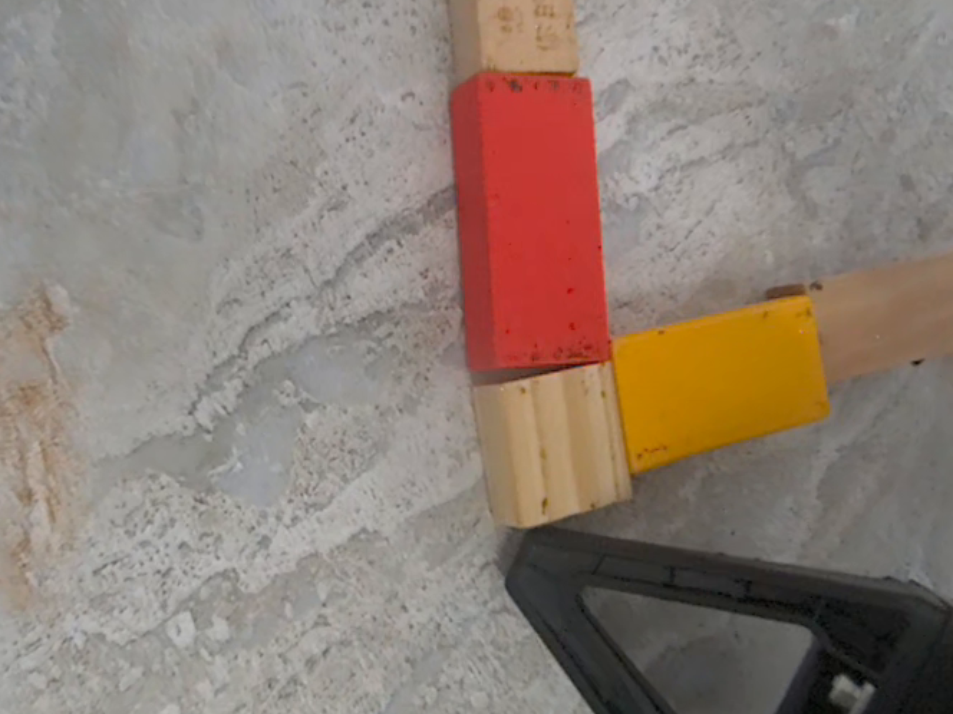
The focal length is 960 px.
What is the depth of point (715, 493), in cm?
24.2
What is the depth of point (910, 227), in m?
0.27
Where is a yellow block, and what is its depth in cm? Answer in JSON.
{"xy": [724, 377], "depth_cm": 22.6}
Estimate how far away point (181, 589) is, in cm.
19.4
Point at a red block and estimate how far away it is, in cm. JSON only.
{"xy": [523, 121], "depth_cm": 20.9}
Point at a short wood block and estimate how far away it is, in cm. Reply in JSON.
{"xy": [551, 426], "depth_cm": 20.9}
